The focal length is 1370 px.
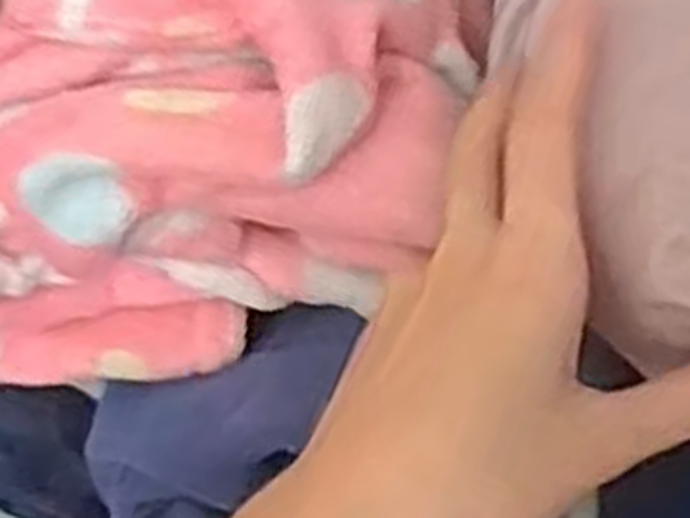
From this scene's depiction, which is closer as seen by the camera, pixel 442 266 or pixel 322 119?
pixel 442 266

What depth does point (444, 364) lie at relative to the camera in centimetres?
31.8

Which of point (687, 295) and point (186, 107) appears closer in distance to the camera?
point (687, 295)

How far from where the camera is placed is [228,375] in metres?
0.440

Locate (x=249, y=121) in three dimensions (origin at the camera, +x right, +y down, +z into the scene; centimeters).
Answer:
(-2.6, -3.8, 37.6)

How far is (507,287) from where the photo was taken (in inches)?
12.86

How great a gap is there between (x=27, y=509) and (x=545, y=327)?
22.4 cm

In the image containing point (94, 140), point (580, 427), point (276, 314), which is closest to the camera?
point (580, 427)

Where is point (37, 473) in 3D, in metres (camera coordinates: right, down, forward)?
(-0.103, 0.072, 0.465)

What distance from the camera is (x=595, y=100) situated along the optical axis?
36.3 centimetres

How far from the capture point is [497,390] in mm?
313

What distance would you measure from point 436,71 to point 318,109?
63mm

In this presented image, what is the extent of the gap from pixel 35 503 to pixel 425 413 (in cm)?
20.5

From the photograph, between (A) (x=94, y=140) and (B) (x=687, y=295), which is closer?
(B) (x=687, y=295)

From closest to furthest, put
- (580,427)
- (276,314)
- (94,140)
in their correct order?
(580,427) → (94,140) → (276,314)

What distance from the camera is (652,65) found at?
36.0cm

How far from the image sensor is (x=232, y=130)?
0.375 metres

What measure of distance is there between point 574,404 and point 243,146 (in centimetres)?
11.5

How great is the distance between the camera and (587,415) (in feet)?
1.055

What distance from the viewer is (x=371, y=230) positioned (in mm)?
405

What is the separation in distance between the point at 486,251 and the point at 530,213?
0.046ft

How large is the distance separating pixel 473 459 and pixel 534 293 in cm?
4.3

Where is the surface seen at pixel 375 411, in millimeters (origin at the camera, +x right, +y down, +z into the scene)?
(7, 35, 316)
